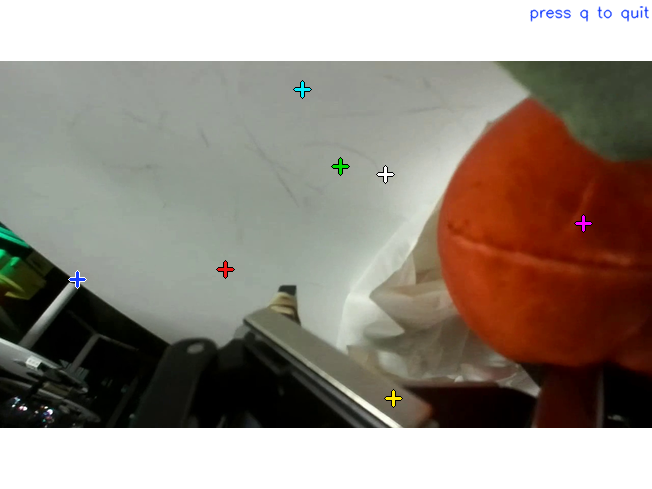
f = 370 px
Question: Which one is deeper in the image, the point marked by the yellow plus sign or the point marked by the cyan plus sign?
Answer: the point marked by the cyan plus sign

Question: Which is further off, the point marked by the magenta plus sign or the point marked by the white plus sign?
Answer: the point marked by the white plus sign

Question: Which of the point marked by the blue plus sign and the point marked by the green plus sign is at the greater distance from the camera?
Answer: the point marked by the blue plus sign

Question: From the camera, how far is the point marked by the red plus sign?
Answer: 226 millimeters

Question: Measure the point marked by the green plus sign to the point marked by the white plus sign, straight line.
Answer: 17 millimeters

